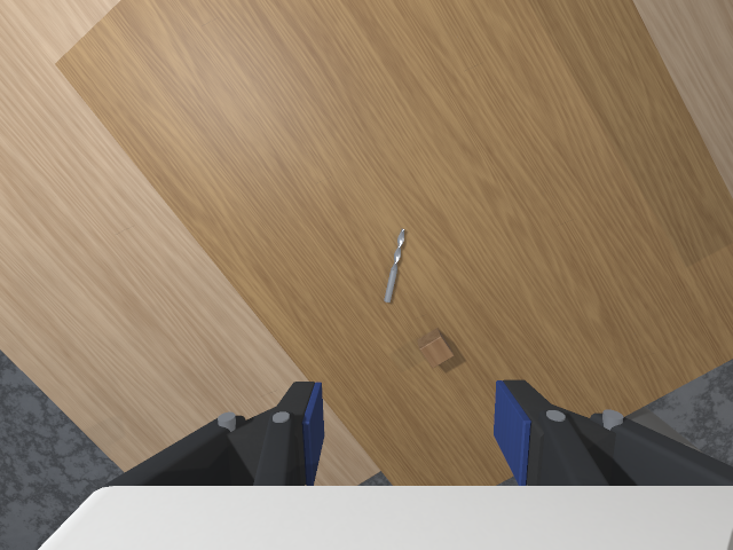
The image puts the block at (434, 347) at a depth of 13.5 inches.
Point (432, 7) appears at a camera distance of 11.9 inches.
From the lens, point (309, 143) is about 13.0 inches away.
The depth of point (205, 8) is 12.2 inches.
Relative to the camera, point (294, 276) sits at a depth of 14.1 inches.
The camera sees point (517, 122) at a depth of 12.5 inches.
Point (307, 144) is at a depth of 13.0 inches.
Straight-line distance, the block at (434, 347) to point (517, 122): 8.6 inches.
